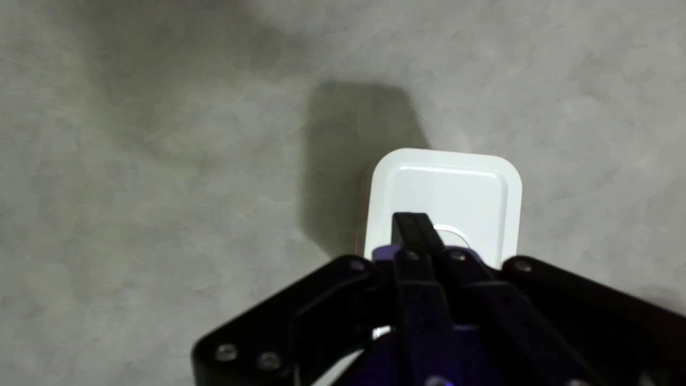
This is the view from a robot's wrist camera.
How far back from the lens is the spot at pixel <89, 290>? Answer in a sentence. In camera coordinates, the spot at pixel <89, 290> has a depth of 0.443 metres.
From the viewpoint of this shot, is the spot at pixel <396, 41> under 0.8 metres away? Yes
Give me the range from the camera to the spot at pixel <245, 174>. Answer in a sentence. In camera coordinates, the spot at pixel <245, 174> has a depth of 0.434 metres.
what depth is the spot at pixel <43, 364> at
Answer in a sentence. The camera sees the spot at pixel <43, 364> at a depth of 0.448 metres.
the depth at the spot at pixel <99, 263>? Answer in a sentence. From the viewpoint of this photo, the spot at pixel <99, 263> is 0.440 metres away.
